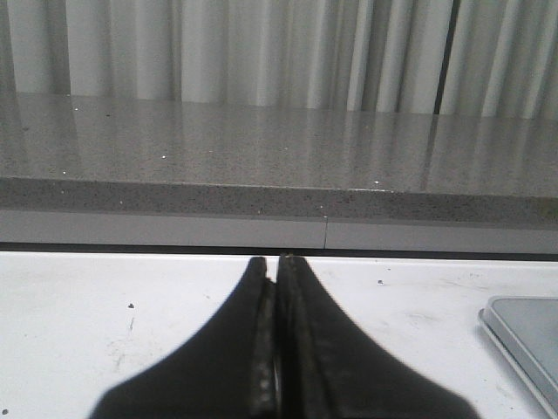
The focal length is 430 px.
[request] How far does point (138,85) lie from the point of view of this shot?
[reply] Around 109.0 cm
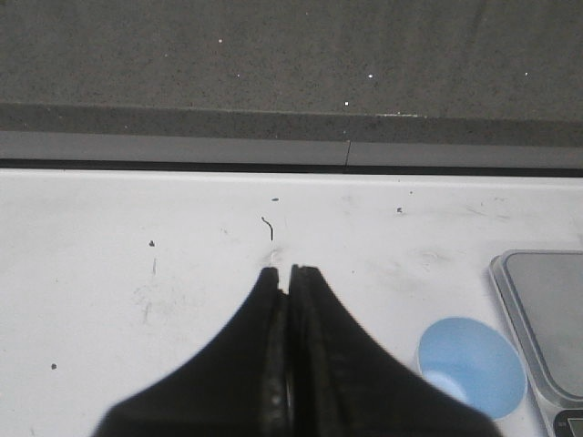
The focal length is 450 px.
[request] How far does point (385,242) lie from the point of view of this shot?
[reply] Around 49.1 cm
